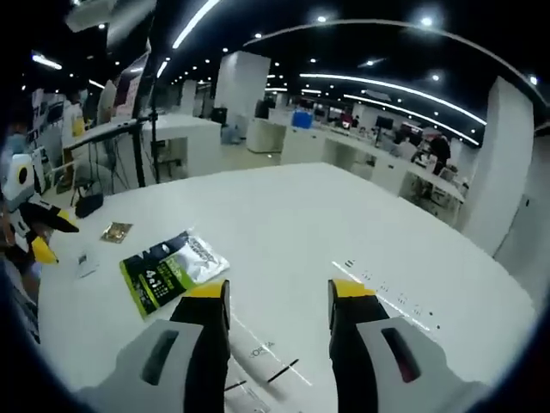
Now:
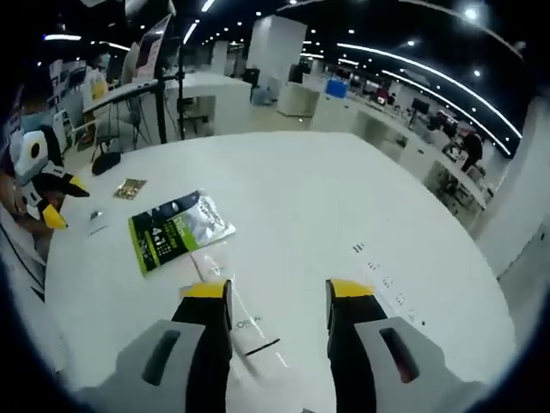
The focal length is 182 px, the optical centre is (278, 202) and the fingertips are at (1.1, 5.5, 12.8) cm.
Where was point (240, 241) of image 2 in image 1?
[236, 275]
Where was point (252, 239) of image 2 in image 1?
[247, 272]
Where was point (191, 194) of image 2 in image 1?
[180, 234]
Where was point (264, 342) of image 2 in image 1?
[280, 366]
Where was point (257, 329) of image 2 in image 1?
[272, 354]
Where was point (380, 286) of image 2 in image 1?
[379, 290]
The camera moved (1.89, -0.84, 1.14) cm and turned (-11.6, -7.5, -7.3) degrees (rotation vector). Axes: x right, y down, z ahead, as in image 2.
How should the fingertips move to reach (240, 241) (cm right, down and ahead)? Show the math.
In image 1: (236, 275)
Lens distortion: too large to triangulate
Depth ≈ 26.7 cm
Right of the camera ≈ -5.8 cm
Down from the camera ≈ 5.8 cm
From the fingertips = (right, down, depth) - fingertips = (-5.8, 5.8, 26.7) - (1.1, 5.5, 12.8) = (-6.9, 0.3, 13.9) cm
If I closed now, would that point be between the fingertips? no
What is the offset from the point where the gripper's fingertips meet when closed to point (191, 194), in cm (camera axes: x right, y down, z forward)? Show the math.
In image 1: (180, 234)
Lens distortion: too large to triangulate
Depth ≈ 31.5 cm
Right of the camera ≈ -16.4 cm
Down from the camera ≈ -1.6 cm
From the fingertips = (right, down, depth) - fingertips = (-16.4, -1.6, 31.5) - (1.1, 5.5, 12.8) = (-17.5, -7.1, 18.7) cm
If I closed now, would that point be between the fingertips? no
